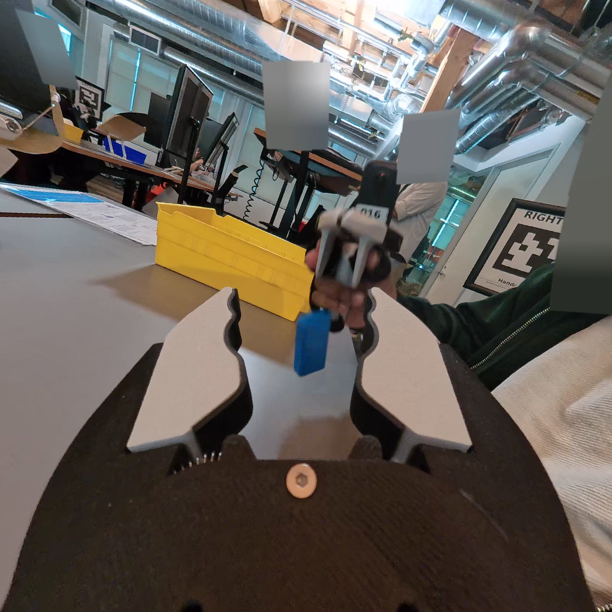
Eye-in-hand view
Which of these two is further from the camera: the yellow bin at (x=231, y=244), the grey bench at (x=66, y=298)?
The yellow bin.

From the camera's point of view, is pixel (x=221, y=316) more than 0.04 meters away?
Yes.

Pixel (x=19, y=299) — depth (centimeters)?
24.4 centimeters.

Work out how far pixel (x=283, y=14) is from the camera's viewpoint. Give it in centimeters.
382.4 centimeters.

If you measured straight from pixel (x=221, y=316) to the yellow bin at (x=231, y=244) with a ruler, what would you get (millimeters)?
337 millimeters.

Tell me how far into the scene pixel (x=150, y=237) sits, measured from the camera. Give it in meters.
0.560 meters.

